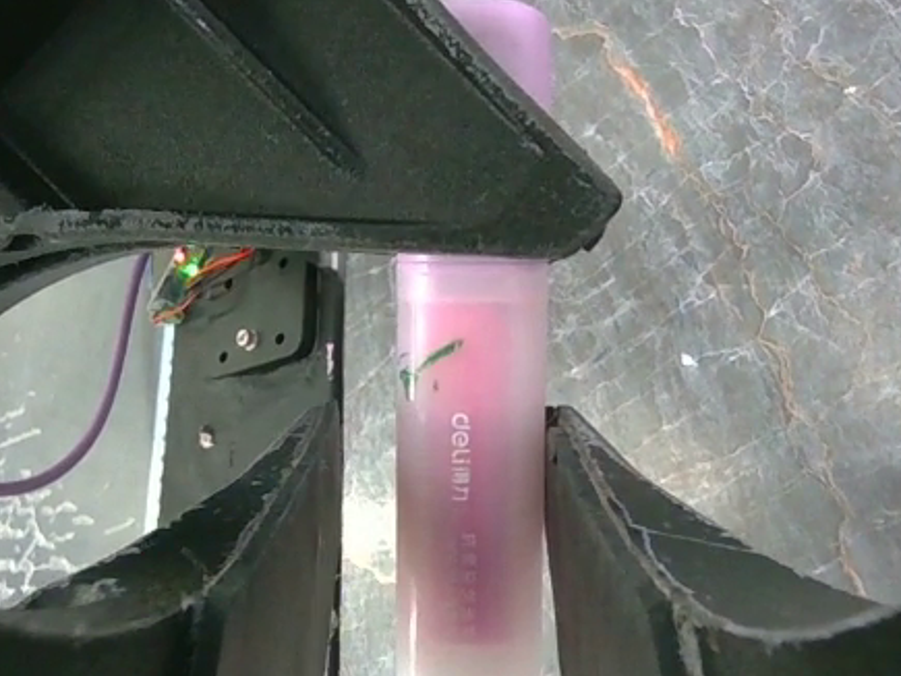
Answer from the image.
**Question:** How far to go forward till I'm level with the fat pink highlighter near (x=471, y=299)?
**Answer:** 0.6 centimetres.

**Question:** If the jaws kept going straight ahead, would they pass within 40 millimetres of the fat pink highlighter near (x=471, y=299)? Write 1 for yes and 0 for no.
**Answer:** 1

